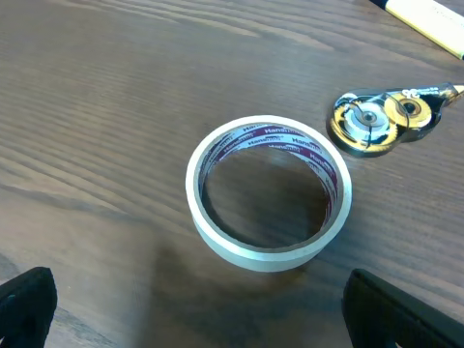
Moving the center of a region of interest from the yellow highlighter at (457, 34) over to the tape roll at (250, 131), is the horizontal move to the left or right? -> Left
After a left-right flip of the image, is the yellow highlighter at (457, 34) to the right or left of the tape roll at (250, 131)? -> Left
Scrolling through this picture from its upper end, which of the yellow highlighter at (457, 34) or the tape roll at (250, 131) do you come across first? -> The yellow highlighter
